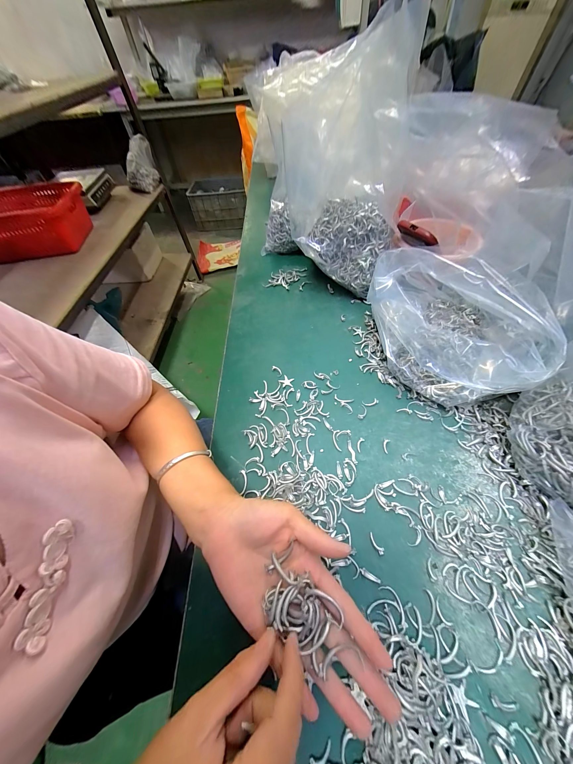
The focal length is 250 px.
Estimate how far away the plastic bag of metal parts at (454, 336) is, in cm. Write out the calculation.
Opposite edges: (375, 325), (560, 325)
Physical size: about 27.1 cm
Size in the image = 560 - 375 = 185 px
Distance = focal length * physical size / size in the image = 250 * 27.1 / 185 = 36.6 cm
